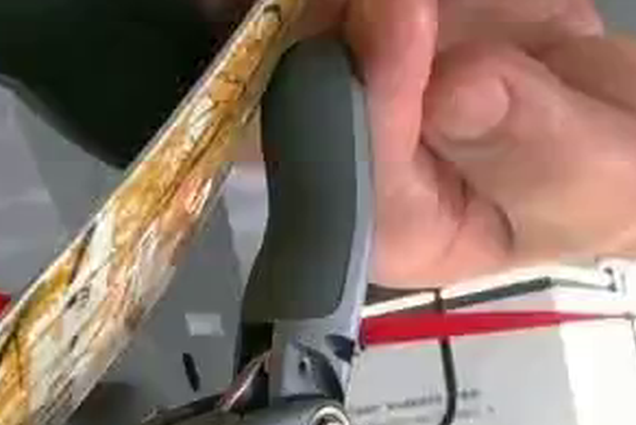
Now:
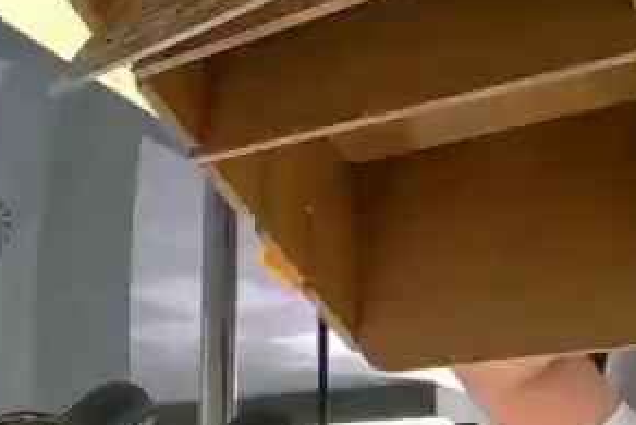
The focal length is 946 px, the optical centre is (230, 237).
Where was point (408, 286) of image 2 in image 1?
out of view
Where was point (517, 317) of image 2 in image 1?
out of view
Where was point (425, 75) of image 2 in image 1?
out of view
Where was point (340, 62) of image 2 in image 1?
out of view
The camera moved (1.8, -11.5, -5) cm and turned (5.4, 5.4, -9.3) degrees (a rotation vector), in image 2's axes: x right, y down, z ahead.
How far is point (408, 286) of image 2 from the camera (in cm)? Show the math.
In image 1: out of view, so can't triangulate
Depth by eye ≈ 24.2 cm
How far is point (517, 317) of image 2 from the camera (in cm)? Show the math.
In image 1: out of view, so can't triangulate
Depth by eye ≈ 22.3 cm
